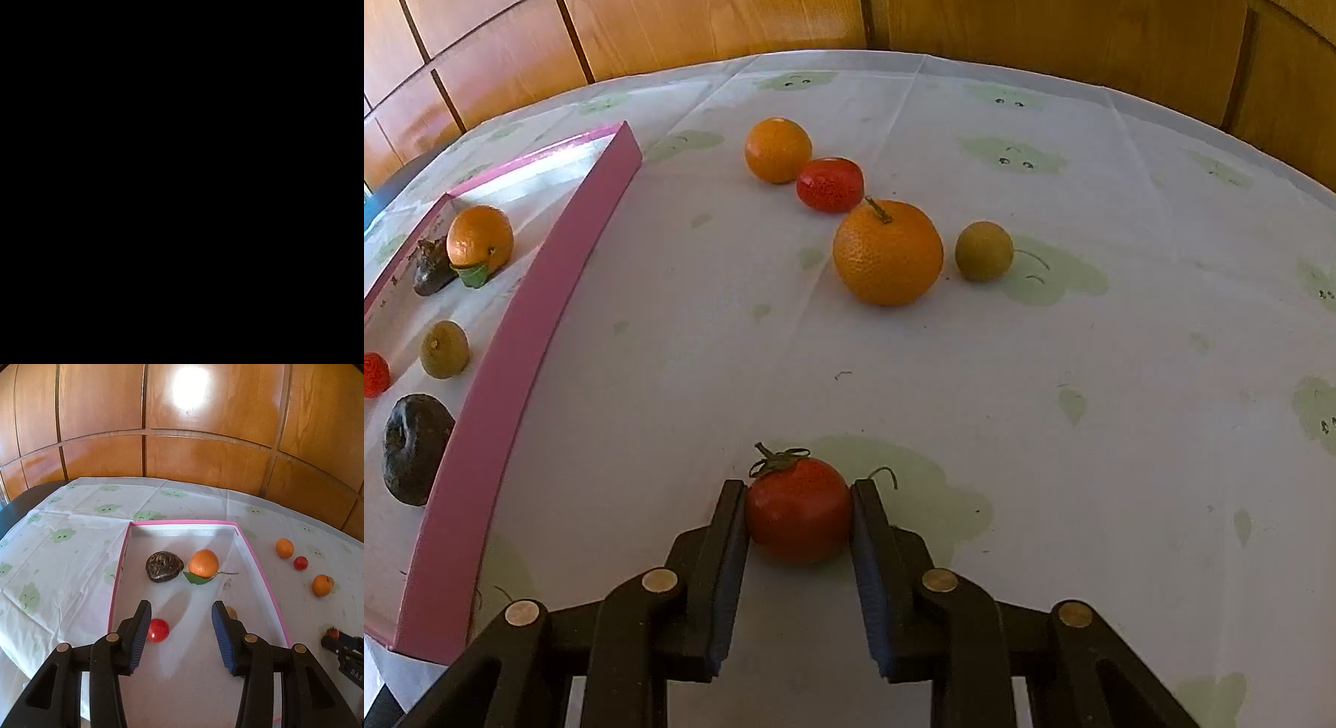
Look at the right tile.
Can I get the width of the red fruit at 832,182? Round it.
3 centimeters wide.

